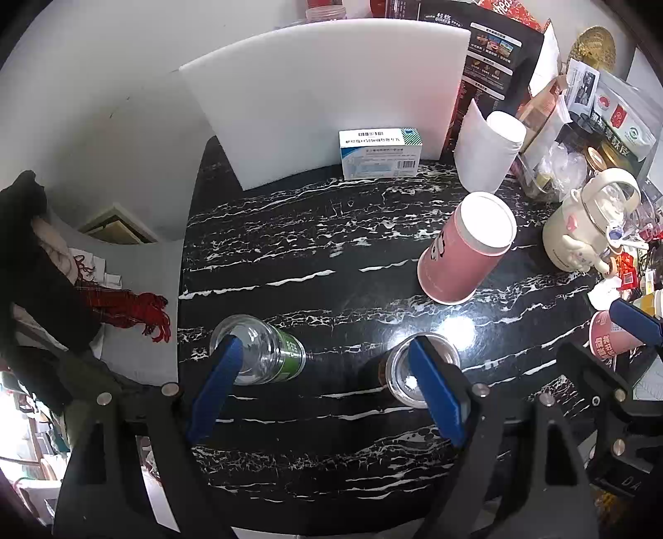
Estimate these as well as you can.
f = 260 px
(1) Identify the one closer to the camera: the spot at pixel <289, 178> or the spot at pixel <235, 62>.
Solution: spot at pixel <235, 62>
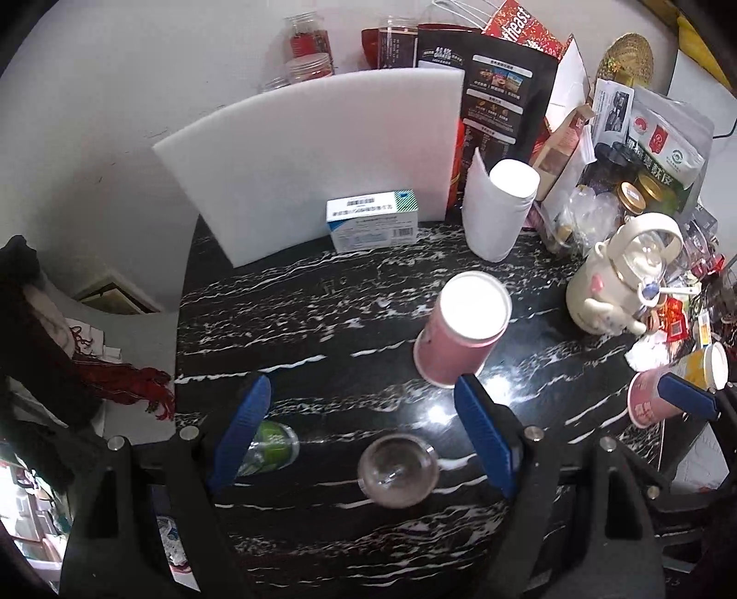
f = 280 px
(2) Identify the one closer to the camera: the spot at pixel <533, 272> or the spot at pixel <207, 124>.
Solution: spot at pixel <207, 124>
